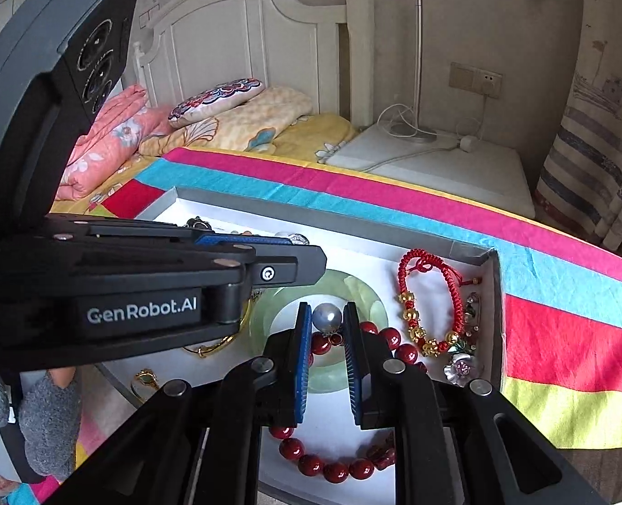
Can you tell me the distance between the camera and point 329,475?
0.096m

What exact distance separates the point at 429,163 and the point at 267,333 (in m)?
0.636

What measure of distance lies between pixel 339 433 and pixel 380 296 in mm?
92

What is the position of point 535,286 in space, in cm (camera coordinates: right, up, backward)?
(17.7, -2.9, -16.9)

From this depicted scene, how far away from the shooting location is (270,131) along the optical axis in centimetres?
81.8

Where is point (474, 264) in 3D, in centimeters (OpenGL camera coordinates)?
(11.3, -0.9, -17.2)

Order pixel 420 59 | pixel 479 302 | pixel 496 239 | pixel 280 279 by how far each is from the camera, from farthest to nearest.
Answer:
pixel 420 59 > pixel 496 239 > pixel 479 302 > pixel 280 279

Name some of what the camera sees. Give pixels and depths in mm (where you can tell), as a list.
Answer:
- red cord bracelet (433,271)
- dark red bead bracelet (337,471)
- shallow white tray (496,307): 133 mm

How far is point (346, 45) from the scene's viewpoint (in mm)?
768

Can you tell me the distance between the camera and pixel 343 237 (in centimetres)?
20.8

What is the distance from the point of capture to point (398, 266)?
19.6cm

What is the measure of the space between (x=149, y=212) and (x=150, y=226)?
0.145m

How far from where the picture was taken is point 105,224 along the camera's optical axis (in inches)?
3.88

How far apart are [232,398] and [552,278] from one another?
24.7 centimetres

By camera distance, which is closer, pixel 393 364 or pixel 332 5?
pixel 393 364

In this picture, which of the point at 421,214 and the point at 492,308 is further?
the point at 421,214

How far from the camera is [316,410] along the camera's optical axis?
12.9 cm

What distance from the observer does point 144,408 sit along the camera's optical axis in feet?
0.190
